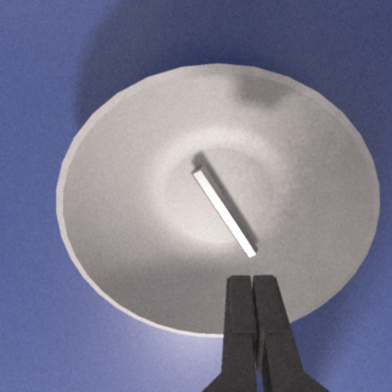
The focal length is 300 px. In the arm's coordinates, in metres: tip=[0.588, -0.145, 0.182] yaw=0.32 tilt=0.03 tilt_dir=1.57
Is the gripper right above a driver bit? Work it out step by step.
Driver bit: pixel (224, 209)
Where the gripper would land: (237, 191)
Gap right in the picture ≈ -0.009 m
Gap up in the picture ≈ -0.008 m
Picture right, in the arm's axes = (cos(yaw), sin(yaw)) = (cos(0.32), sin(0.32)) = (0.949, 0.315)
Picture up, in the arm's axes = (-sin(yaw), cos(yaw)) = (-0.315, 0.949)
Move = gap right * picture right + gap up * picture up = -0.009 * (0.949, 0.315) + (-0.008) * (-0.315, 0.949) = (-0.006, -0.010) m
New position = tip + move = (0.588, -0.145) + (-0.006, -0.010) = (0.582, -0.155) m
Length of the move = sqrt((-0.006)^2 + (-0.010)^2) = 0.012 m
Lined up (within 0.02 m)? 0.012 < 0.02, so yes
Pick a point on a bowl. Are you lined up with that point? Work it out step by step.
Bowl: pixel (258, 167)
Where the gripper would land: (237, 191)
Gap right in the picture ≈ 0.011 m
Gap up in the picture ≈ 0.015 m
Picture right, in the arm's axes = (cos(yaw), sin(yaw)) = (cos(0.32), sin(0.32)) = (0.949, 0.315)
Picture up, in the arm's axes = (-sin(yaw), cos(yaw)) = (-0.315, 0.949)
Move = gap right * picture right + gap up * picture up = 0.011 * (0.949, 0.315) + 0.015 * (-0.315, 0.949) = (0.006, 0.018) m
New position = tip + move = (0.588, -0.145) + (0.006, 0.018) = (0.594, -0.127) m
Length of the move = sqrt(0.006^2 + 0.018^2) = 0.019 m
Lined up (within 0.02 m)? 0.019 < 0.02, so yes
